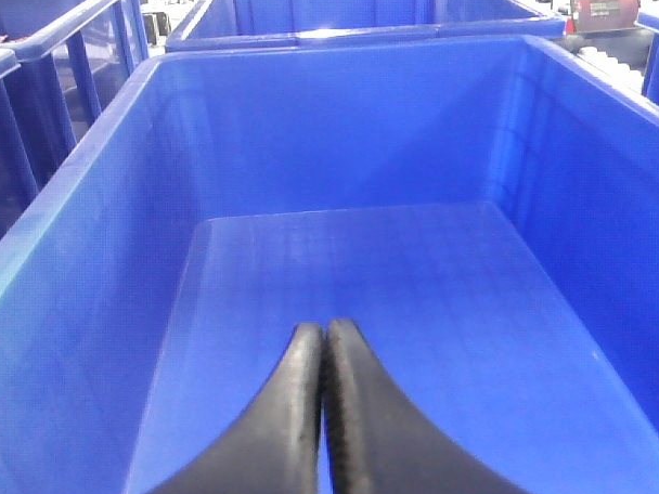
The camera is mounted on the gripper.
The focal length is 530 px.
Prompt: At which pixel can you see a bare blue tub, and how far away, in centimetres? It may not be in the frame, in which case answer "unknown".
Response: (87, 170), 28.3 centimetres

Prompt: How far away from the viewer does the spot at pixel (362, 52) sit (centimetres)?
Response: Approx. 44.2 centimetres

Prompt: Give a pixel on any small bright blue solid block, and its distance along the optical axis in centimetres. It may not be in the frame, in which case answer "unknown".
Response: unknown

Prompt: Relative to the camera, is the spot at pixel (601, 197) farther off than the spot at pixel (87, 174)? Answer yes or no.
Response: Yes

